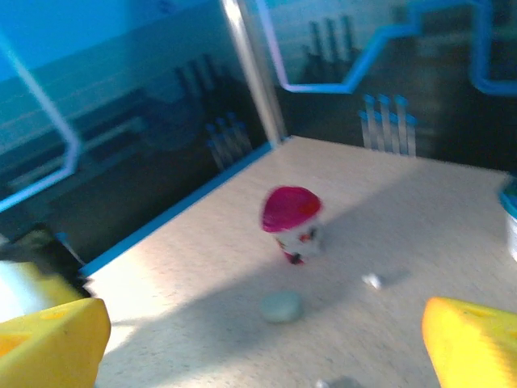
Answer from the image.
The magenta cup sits 18.3 inches from the camera.
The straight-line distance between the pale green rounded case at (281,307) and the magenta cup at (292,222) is 4.7 inches.
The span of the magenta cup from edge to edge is 3.7 inches.
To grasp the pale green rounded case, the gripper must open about 2.3 inches.
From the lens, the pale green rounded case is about 17.4 inches away.
